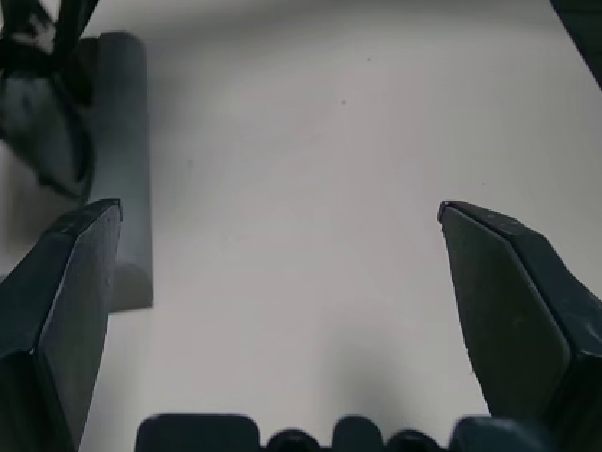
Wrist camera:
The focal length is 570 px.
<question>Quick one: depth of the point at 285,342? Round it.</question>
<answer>Somewhere near 7 inches.</answer>
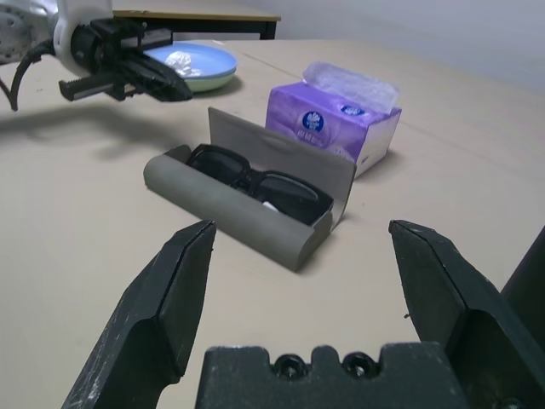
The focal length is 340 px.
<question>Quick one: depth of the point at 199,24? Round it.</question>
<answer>Somewhere near 50 inches.</answer>
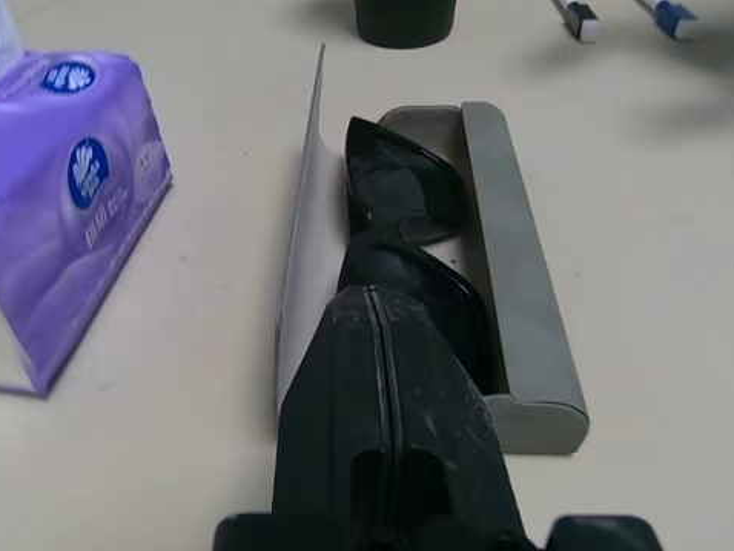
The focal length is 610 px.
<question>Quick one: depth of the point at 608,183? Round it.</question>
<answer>Somewhere near 10 inches.</answer>
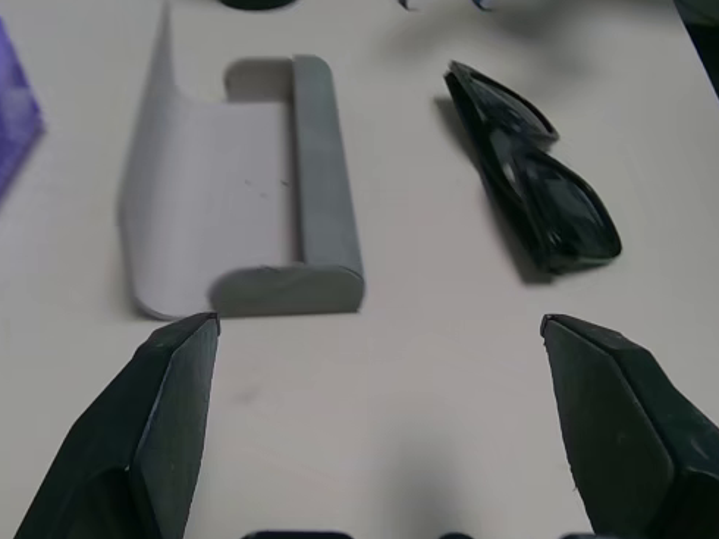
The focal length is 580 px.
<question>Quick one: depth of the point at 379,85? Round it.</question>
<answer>Somewhere near 13 inches.</answer>
